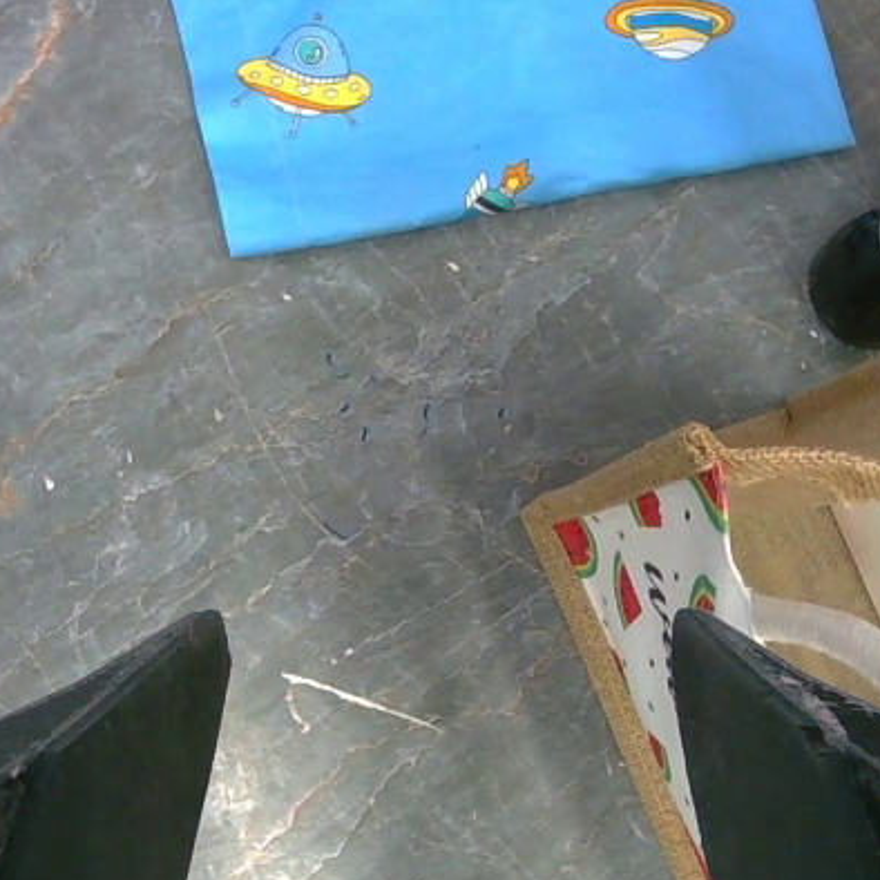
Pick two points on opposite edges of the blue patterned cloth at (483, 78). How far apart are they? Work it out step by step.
True span ≈ 28.3 cm
Edge pixels: (200, 119), (820, 30)
Apparent span = √((820 - 200)² + (119 - 30)²) = 626 px
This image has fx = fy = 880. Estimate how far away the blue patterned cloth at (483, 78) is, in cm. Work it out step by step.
Distance from the camera = focal length · true span / apparent span = 880 · 28.3 / 626 = 39.8 cm
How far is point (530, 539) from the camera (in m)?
0.367
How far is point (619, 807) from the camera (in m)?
0.359
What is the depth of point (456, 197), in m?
0.369
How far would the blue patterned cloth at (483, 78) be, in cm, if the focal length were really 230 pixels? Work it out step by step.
Distance from the camera = focal length · true span / apparent span = 230 · 28.3 / 626 = 10.4 cm
